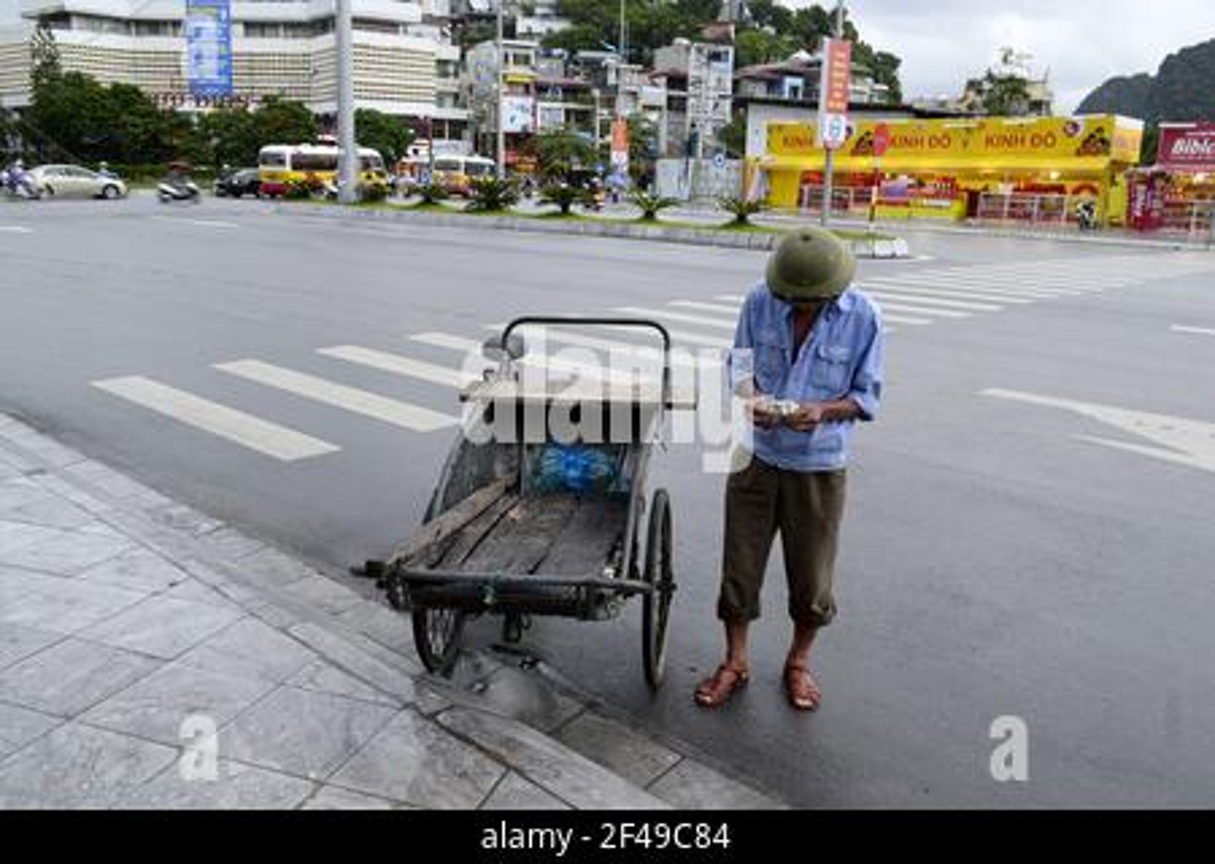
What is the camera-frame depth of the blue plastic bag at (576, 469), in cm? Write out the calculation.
Opposite edges: (535, 465), (617, 473)
Actual size across the line of sight ≈ 33.2 cm
Size in the image = √((617 - 535)² + (473 - 465)²) = 82 px
Focal length ≈ 1030 px
Distance from the camera = focal length × actual size / size in the image = 1030 × 33.2 / 82 = 417.0 cm
